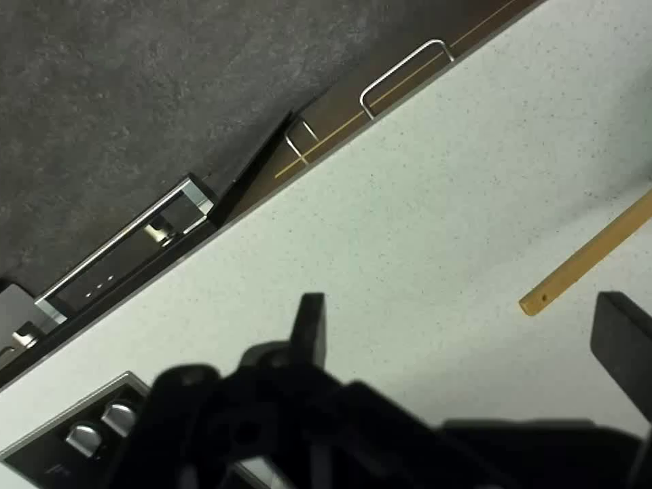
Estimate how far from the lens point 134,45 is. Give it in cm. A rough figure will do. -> It's 136 centimeters away.
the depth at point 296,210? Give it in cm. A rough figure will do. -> Roughly 49 centimeters.
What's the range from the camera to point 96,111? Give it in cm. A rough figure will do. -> About 148 centimeters from the camera.
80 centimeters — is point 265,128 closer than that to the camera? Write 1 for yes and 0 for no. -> 0
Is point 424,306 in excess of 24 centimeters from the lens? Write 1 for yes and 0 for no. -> 1
